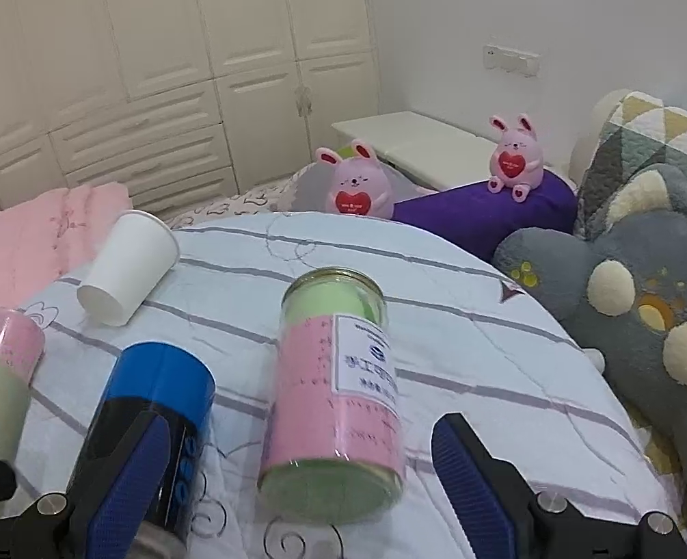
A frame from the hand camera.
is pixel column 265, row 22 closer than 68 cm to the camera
Nope

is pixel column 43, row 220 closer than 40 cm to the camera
Nope

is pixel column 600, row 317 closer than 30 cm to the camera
Nope

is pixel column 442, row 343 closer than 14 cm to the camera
Nope

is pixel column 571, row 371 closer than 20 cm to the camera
Nope

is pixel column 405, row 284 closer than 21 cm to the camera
Nope

